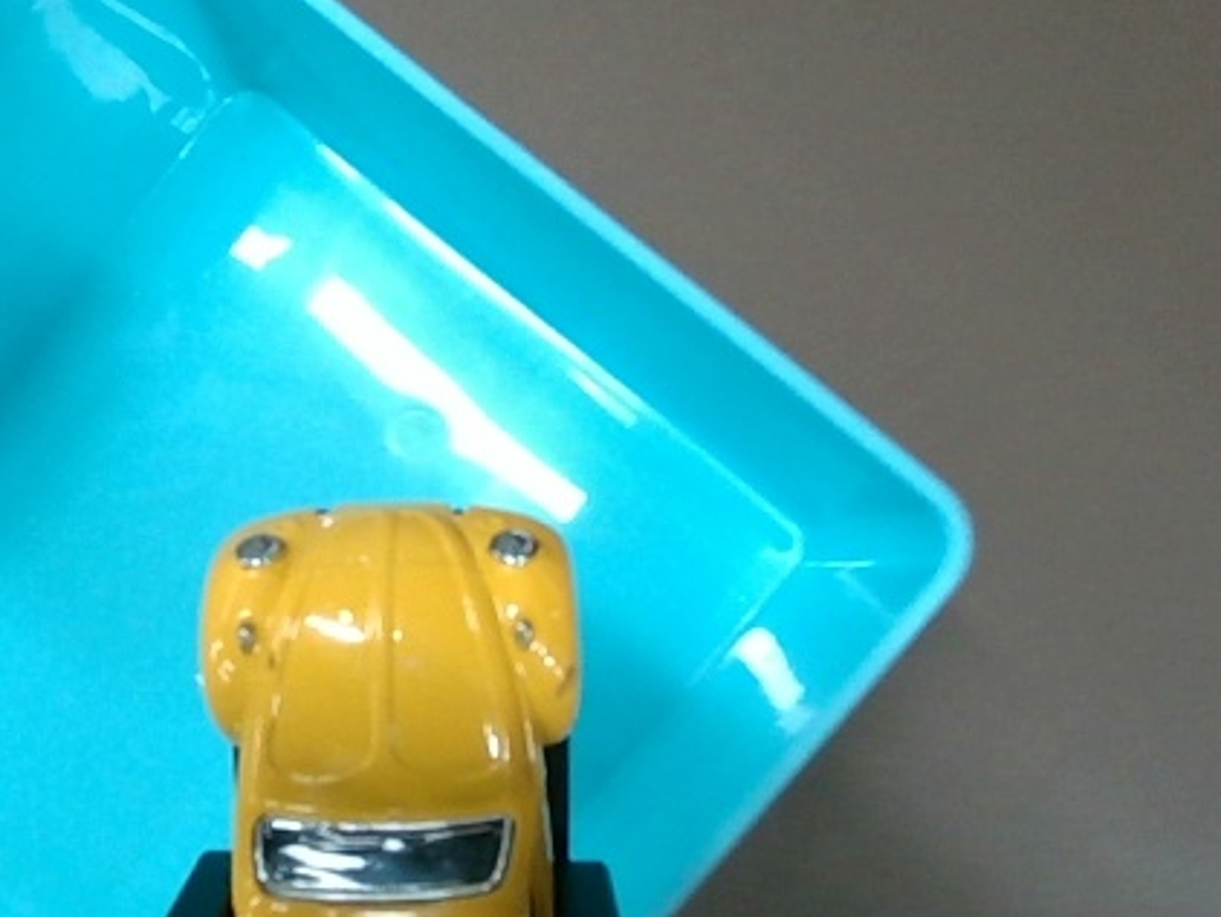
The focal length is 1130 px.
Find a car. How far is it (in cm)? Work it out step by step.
Location: (380, 840)
Edges: (232, 862), (554, 862)
Size in pixels = 554 - 232 = 322 px
Real size ~ 3.8 cm
Distance from the camera = focal length * real size / size in pixels = 1130 * 3.8 / 322 = 13.3 cm
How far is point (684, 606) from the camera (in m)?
0.324
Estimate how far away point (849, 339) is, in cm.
32.2
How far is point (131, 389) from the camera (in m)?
0.340
